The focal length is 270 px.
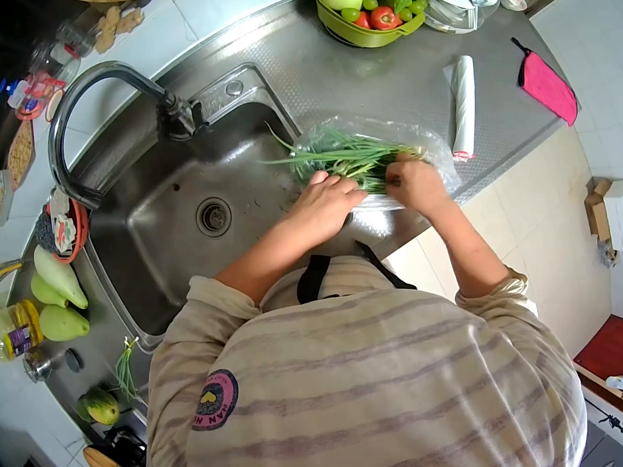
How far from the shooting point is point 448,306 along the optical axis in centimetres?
22.9

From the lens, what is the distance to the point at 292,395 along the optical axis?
6.98 inches

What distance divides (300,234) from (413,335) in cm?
18.9

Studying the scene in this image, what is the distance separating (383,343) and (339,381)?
0.05 m

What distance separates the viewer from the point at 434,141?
1.247 feet

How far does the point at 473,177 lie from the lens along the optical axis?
1.626ft

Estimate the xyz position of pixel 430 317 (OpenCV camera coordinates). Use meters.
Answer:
(0.107, 0.077, 0.217)

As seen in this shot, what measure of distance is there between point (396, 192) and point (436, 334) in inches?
10.69

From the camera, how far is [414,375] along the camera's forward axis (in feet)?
0.58

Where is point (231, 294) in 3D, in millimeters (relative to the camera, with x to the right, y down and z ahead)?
(-94, 70, 295)

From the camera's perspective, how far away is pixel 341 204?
0.37m

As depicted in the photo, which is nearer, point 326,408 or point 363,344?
point 326,408

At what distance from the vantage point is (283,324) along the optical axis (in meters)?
0.24

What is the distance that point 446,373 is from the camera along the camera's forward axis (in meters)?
0.17

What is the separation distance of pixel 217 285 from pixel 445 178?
402 mm

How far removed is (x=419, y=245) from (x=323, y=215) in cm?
109.4

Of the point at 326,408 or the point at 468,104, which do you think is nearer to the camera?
the point at 326,408

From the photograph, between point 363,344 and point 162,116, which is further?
point 162,116

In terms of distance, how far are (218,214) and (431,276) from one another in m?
0.92

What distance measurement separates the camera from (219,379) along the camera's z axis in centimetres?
20.2

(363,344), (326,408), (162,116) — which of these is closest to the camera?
(326,408)

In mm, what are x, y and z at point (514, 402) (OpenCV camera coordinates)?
(151, 132, 128)

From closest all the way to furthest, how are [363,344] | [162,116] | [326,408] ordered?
[326,408] < [363,344] < [162,116]
